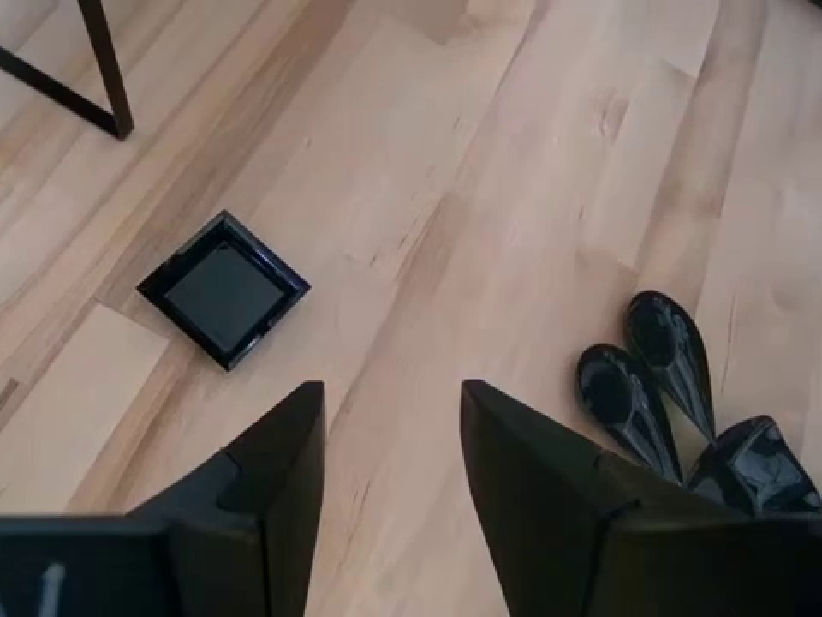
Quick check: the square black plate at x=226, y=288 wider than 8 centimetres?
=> No.
